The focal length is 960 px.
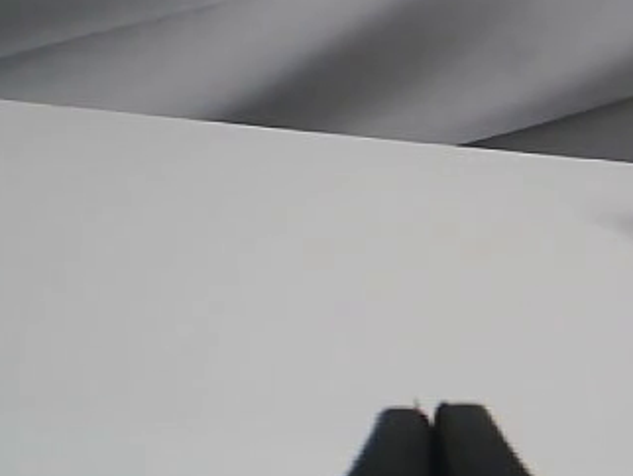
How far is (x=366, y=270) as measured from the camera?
0.527 metres

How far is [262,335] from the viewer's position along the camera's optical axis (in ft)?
1.553

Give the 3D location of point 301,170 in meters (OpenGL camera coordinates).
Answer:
(-0.009, 0.045, -0.641)

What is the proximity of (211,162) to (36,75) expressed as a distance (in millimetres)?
373

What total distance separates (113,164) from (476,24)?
1.207 feet

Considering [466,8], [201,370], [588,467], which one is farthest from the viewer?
[466,8]

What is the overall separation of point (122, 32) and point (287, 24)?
152mm

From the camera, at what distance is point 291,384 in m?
0.439

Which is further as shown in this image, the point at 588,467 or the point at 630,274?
the point at 630,274

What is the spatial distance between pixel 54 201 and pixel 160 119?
139 millimetres

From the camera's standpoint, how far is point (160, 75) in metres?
0.931

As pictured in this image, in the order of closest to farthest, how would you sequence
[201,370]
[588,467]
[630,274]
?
[588,467] < [201,370] < [630,274]

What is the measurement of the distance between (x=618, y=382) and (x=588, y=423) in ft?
0.120

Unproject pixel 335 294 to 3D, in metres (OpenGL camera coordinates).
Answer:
(0.010, -0.029, -0.505)

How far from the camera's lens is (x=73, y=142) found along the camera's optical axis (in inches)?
26.61

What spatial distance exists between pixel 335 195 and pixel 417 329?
0.154 metres

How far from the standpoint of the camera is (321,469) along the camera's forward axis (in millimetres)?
389

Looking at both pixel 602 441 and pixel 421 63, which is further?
pixel 421 63

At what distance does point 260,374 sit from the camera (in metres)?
0.445

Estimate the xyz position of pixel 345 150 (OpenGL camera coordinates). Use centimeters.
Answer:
(2.0, 6.0, -67.0)

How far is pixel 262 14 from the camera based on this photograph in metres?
0.882

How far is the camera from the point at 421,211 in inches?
23.16

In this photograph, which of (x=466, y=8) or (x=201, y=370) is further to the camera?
(x=466, y=8)
